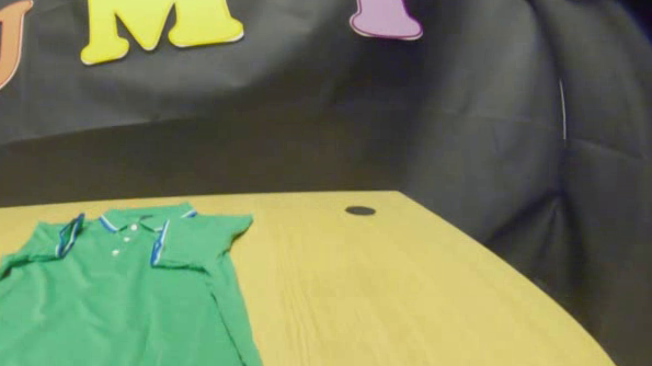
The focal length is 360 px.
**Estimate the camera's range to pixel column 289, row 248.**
46.1 centimetres

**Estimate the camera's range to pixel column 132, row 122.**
61.6 centimetres

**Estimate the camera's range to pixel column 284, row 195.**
71.7 centimetres

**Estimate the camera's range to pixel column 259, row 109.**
66.2 centimetres

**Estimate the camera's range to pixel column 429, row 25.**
66.2 centimetres

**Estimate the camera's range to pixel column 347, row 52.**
65.7 centimetres

